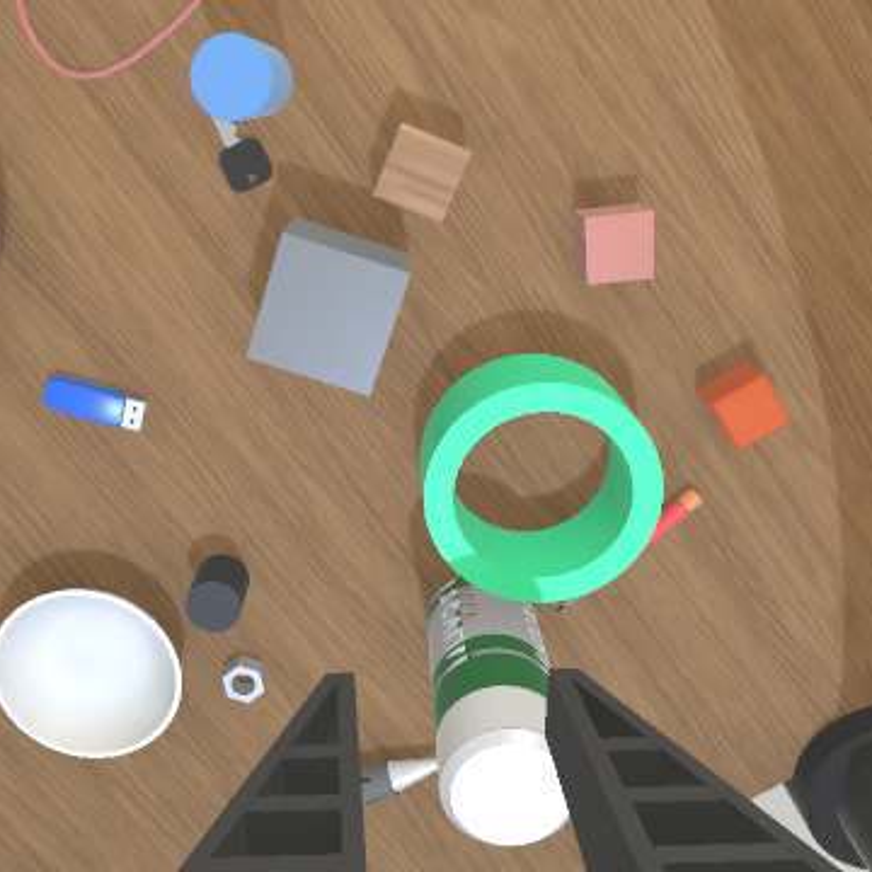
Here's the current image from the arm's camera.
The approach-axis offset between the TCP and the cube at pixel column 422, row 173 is 11.9 in.
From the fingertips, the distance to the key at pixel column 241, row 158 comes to 13.4 in.
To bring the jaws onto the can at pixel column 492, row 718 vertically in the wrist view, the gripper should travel 5.8 in down.
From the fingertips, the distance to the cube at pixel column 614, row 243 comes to 12.5 in.
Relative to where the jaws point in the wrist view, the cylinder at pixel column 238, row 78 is 3.1 in up.
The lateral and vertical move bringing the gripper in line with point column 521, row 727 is 2.2 in to the right and 5.8 in down.
